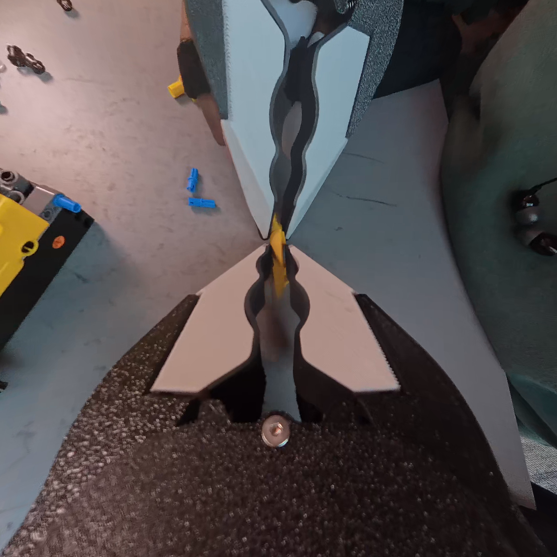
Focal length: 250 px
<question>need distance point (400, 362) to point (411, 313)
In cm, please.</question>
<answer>11cm</answer>
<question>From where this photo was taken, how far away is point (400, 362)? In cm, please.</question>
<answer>7cm</answer>
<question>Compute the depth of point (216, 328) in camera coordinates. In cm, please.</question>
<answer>8cm</answer>
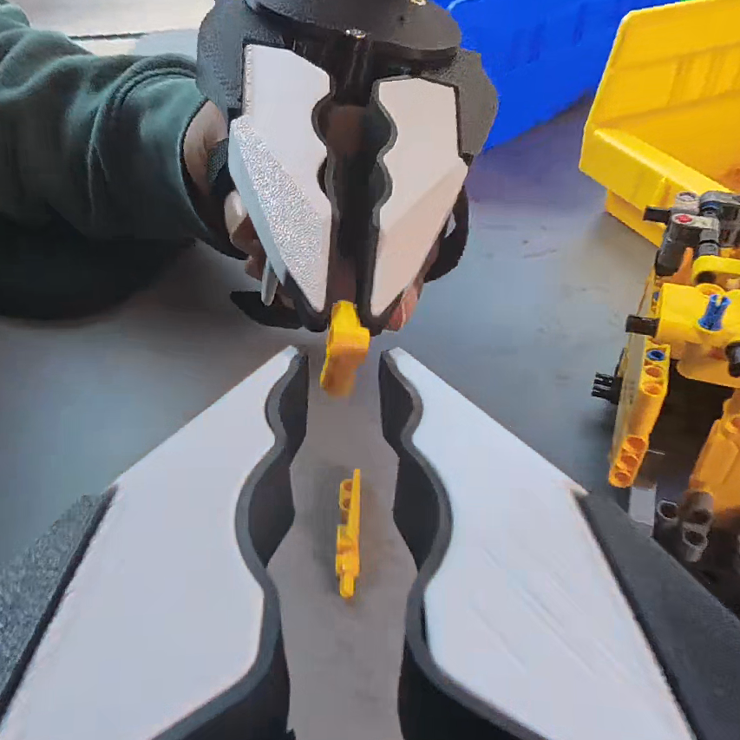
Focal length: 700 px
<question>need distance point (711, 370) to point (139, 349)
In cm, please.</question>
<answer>25cm</answer>
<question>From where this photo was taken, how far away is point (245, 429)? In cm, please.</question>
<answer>11cm</answer>
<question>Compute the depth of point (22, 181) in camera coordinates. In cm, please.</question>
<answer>37cm</answer>
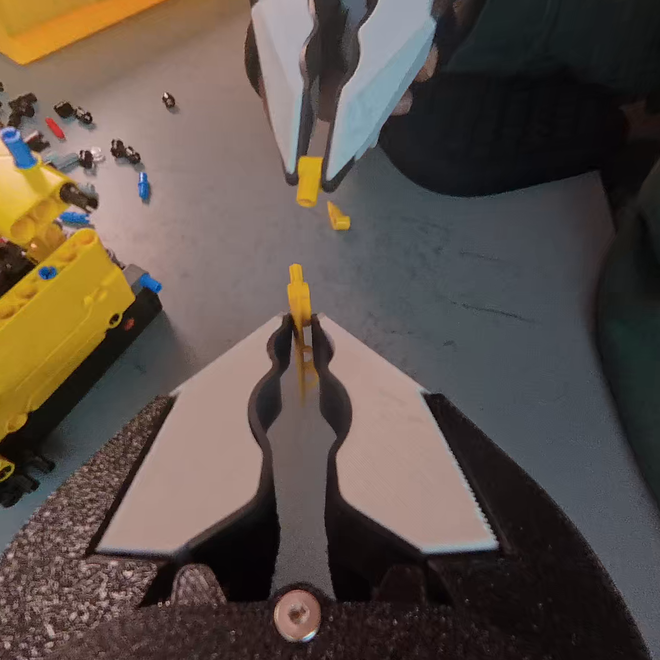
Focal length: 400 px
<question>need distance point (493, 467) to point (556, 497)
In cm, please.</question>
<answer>14cm</answer>
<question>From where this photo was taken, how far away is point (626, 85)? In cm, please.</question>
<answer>32cm</answer>
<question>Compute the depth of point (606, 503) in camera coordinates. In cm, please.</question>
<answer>19cm</answer>
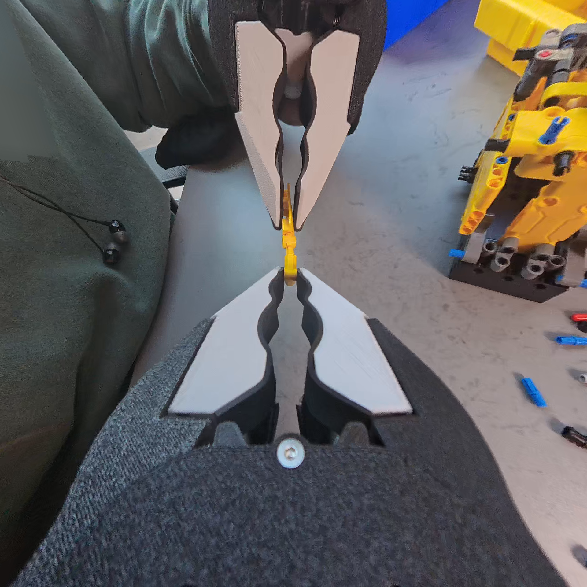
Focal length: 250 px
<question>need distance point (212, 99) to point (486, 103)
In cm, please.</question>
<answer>28cm</answer>
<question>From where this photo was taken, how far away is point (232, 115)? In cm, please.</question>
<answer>29cm</answer>
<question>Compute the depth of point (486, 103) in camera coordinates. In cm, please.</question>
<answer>23cm</answer>
